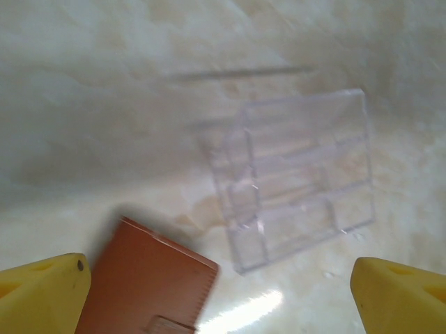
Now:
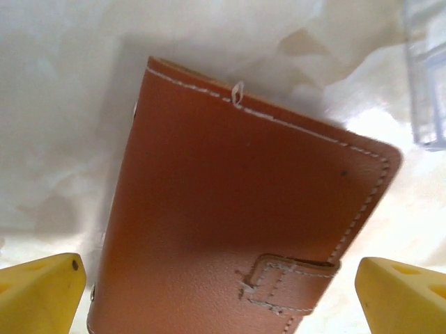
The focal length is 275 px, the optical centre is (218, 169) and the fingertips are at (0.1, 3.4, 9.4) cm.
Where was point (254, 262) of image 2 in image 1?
[149, 321]
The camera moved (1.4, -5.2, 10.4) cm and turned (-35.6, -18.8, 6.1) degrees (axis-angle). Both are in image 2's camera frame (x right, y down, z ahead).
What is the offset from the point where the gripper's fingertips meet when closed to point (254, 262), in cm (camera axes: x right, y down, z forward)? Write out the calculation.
Match in image 1: (149, 321)
Lens distortion: small
With the camera's turn undone = (149, 321) rotated by (35.6, 18.8, -6.1) degrees = (252, 136)
Shift in y = 136 - 262 = -126 px
Pixels from centre = 136 - 169 = -33 px
Depth = (focal length × move down - pixels from centre × move ahead) / shift = (275 × (-5.2) - (-33) × 10.4) / (-126) = (-1430 - (-343.2)) / (-126) = -1086.8 / (-126) = 8.6 cm
Right of the camera = (x - centre x) × depth / focal length = (254 - 218) × 8.6 / 275 = 1.1 cm
Down from the camera = (y - centre y) × depth / focal length = (262 - 169) × 8.6 / 275 = 2.9 cm
From the fingertips = (right, down, depth) - fingertips = (1.1, 2.9, 8.6) - (0.1, 3.4, 9.4) = (1.0, -0.5, -0.8) cm
Between the fingers? yes
